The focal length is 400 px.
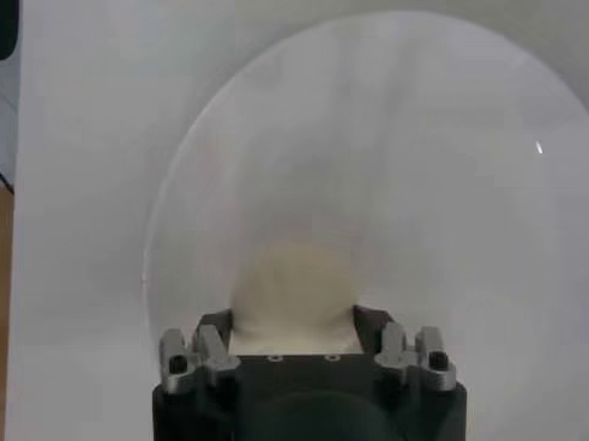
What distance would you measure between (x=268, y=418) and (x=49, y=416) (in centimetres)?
17.7

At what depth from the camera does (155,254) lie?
21.7 cm

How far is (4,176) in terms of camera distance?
70.6 centimetres

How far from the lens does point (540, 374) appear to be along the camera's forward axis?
0.919 feet

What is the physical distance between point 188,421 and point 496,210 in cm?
23.1

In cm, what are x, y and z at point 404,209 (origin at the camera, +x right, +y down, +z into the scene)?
(7.0, -0.7, 25.7)

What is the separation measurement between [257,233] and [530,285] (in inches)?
7.49

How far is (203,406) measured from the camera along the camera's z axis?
135 mm

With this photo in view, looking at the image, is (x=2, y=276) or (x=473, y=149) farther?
(x=2, y=276)

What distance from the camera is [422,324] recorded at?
263 millimetres

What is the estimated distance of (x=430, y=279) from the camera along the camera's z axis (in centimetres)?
26.3

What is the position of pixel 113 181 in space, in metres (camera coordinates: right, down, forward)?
(-0.106, -0.023, 0.227)

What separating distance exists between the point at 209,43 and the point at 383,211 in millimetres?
148

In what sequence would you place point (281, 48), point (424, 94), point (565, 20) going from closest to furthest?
point (281, 48) < point (424, 94) < point (565, 20)

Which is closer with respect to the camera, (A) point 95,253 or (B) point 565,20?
(A) point 95,253

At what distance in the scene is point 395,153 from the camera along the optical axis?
0.827ft

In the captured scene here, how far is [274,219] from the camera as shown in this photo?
24.1 centimetres

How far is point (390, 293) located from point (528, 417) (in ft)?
0.456

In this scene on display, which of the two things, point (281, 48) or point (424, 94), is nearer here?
point (281, 48)

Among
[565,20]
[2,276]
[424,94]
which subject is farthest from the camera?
[2,276]

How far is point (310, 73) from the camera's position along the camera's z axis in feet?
0.738

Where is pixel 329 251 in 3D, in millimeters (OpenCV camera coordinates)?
(21, 19, 249)

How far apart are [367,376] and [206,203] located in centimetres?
12.9
